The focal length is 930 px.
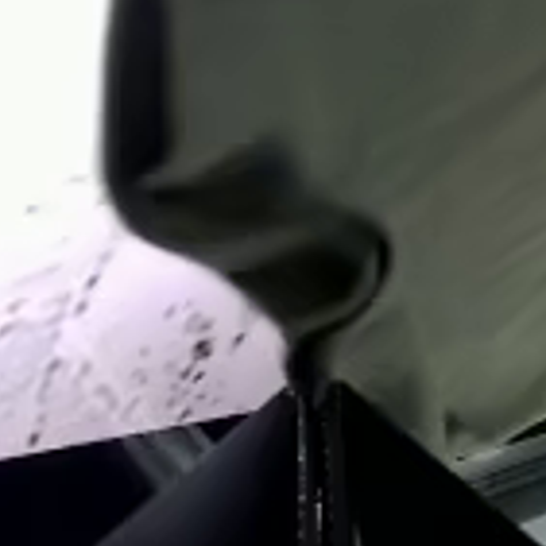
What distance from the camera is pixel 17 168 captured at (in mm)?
129

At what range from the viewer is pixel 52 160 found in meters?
0.13

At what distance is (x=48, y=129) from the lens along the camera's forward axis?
0.422ft

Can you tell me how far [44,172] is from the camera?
5.19 inches

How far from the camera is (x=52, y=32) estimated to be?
0.397ft
